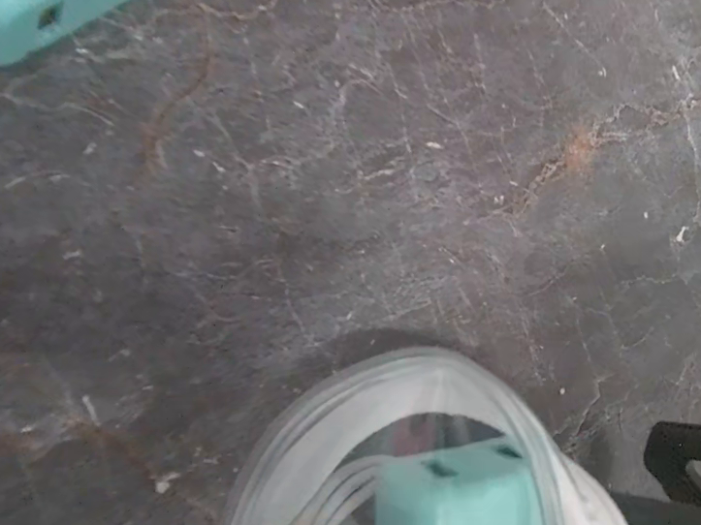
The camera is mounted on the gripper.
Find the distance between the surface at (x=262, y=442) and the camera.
15.9 cm
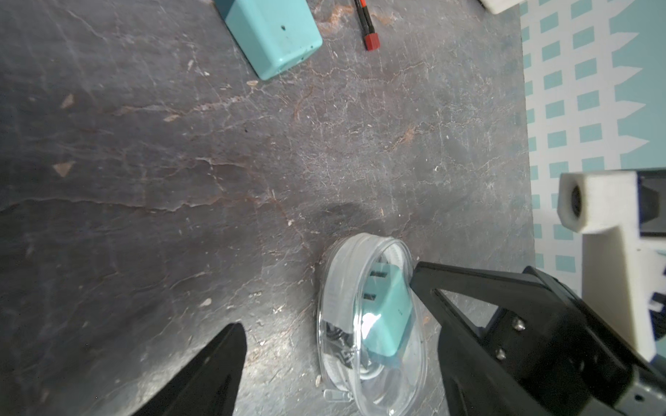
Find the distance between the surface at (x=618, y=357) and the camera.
11.6 cm
